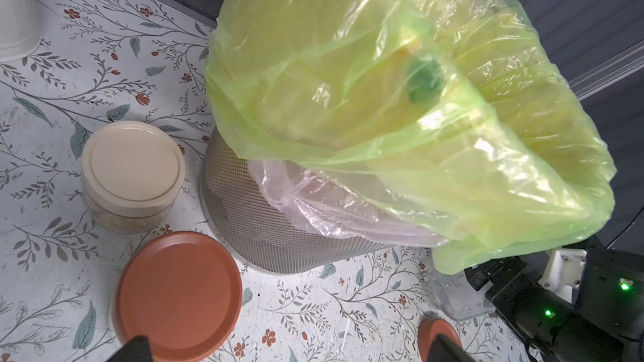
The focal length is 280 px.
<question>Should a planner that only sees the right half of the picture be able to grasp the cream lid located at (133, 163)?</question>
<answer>no</answer>
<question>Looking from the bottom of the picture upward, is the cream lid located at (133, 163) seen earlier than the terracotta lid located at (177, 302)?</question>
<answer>no</answer>
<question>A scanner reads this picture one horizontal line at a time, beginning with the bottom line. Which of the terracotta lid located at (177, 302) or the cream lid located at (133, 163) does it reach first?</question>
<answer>the terracotta lid</answer>
